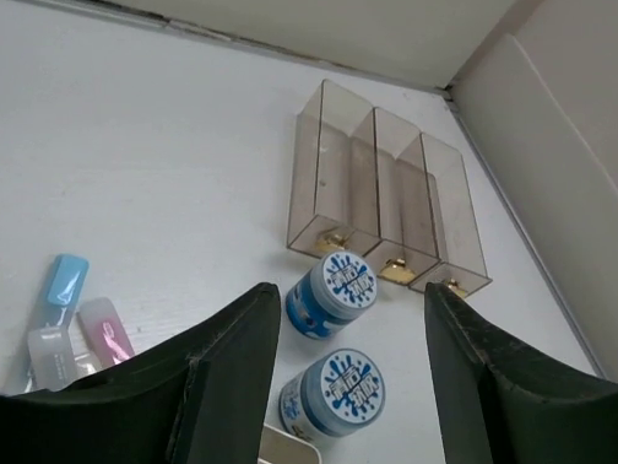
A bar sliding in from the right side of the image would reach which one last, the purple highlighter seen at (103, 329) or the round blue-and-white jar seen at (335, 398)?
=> the purple highlighter
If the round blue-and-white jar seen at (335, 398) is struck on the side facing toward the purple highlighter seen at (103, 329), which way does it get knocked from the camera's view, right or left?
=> right
